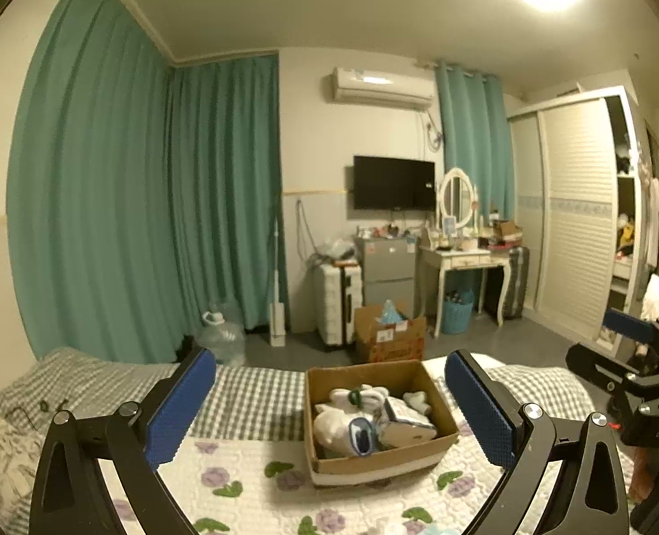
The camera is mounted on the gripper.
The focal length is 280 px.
**Range to the spot at pixel (445, 153)?**
2.16 m

**Between the spot at pixel (445, 153) and the spot at pixel (489, 169), how far is it?**
0.46 m

**From this vantage point, how far off is the spot at pixel (387, 479)?**
0.34 m

**Please compare the spot at pixel (218, 286) and the spot at pixel (136, 92) and say which is nearer to the camera.**
The spot at pixel (136, 92)

**How far does the spot at pixel (489, 169) lie from the point of view of this shot?**
2.15 m

**Along the optical axis, what's the offset from the spot at pixel (344, 73) to the spot at pixel (504, 219)?**
0.54 m

**How far do you reckon the spot at pixel (344, 73) is from the spot at pixel (136, 92)?**
1.50 m

